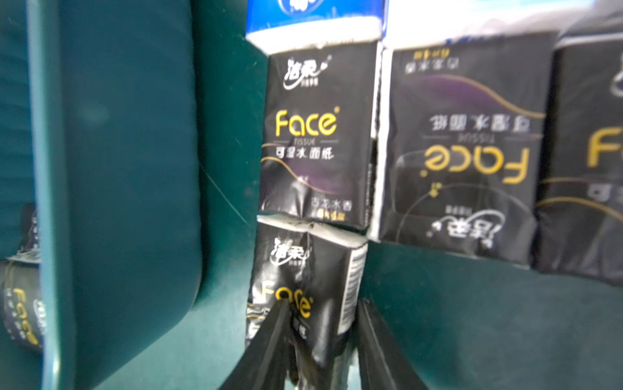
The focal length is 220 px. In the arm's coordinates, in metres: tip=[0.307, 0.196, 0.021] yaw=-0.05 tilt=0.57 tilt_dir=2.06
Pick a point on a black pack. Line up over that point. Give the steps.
Black pack: at (323, 83)
Spot straight below the gripper: (315, 317)
Gap right in the picture ≈ 0.008 m
Gap up in the picture ≈ 0.088 m
Picture right, in the arm's axes = (cos(yaw), sin(yaw)) = (cos(-0.05), sin(-0.05)) = (0.999, -0.050)
Picture up, in the arm's axes = (-sin(yaw), cos(yaw)) = (0.050, 0.999)
Move = gap right × picture right + gap up × picture up = 0.008 × (0.999, -0.050) + 0.088 × (0.050, 0.999) = (0.012, 0.088) m
Goal = tip + move = (0.307, 0.196) + (0.012, 0.088) = (0.319, 0.284) m
Length of the move = √(0.012² + 0.088²) = 0.089 m
Lined up before moving (within 0.02 m)? 0.089 ≥ 0.02, so no
